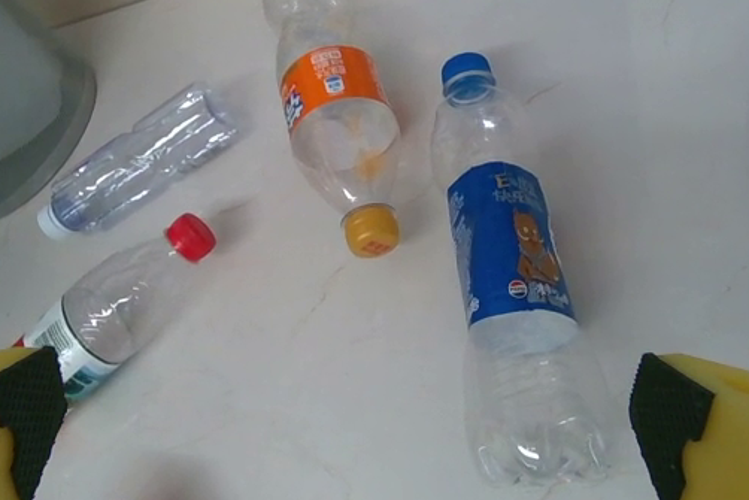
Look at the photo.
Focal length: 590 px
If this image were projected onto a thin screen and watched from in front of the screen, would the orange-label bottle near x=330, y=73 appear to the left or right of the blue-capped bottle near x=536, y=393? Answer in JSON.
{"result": "left"}
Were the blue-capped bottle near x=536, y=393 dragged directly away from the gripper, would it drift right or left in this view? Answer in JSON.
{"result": "right"}
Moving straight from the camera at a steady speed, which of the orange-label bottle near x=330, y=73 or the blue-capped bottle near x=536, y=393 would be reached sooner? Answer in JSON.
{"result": "the blue-capped bottle"}
